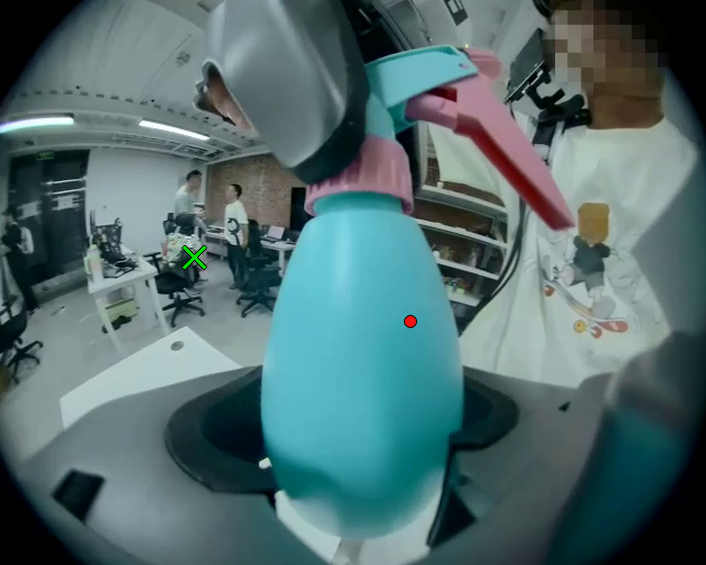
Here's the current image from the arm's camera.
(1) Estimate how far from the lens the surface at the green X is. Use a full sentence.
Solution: The surface at the green X appears at a camera distance of 1.53 m.
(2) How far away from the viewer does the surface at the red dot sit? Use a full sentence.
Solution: Measured from the camera, the surface at the red dot is 0.05 m away.
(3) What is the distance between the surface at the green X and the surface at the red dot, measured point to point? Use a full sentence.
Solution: The Euclidean distance from the surface at the green X to the surface at the red dot measures 2.40 m.
